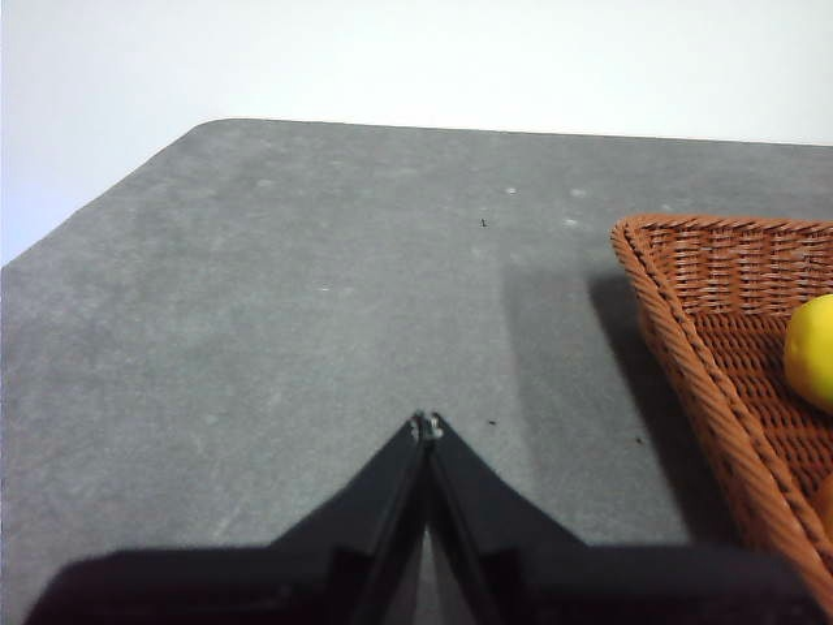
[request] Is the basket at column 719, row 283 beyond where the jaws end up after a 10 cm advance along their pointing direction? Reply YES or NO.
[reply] YES
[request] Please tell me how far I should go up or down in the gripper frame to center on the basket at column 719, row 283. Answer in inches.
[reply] 1.7 in down
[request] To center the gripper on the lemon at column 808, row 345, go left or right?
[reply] right
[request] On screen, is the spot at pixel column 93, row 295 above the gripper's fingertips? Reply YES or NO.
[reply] YES
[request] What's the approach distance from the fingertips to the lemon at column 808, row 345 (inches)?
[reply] around 6.0 in
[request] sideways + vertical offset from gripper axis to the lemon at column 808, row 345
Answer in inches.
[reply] 7.4 in to the right, 1.8 in down
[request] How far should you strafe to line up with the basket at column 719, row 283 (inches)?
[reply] 7.4 in to the right
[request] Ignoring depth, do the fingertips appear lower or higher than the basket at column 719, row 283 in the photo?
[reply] lower
